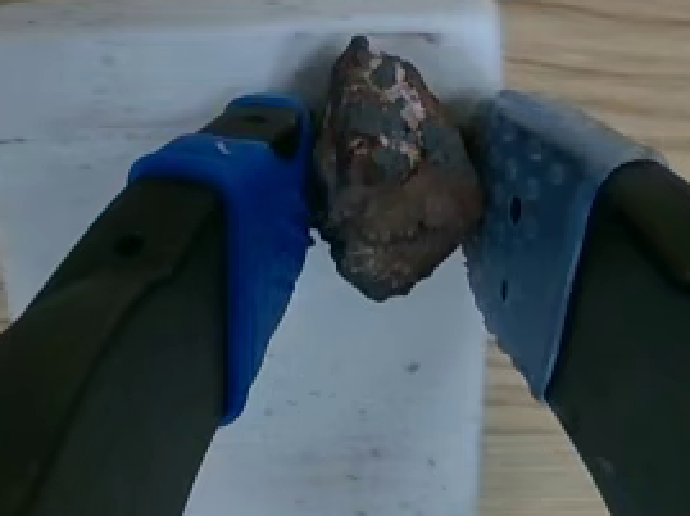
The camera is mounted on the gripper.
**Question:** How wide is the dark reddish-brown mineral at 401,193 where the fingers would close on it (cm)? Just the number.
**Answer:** 1.9

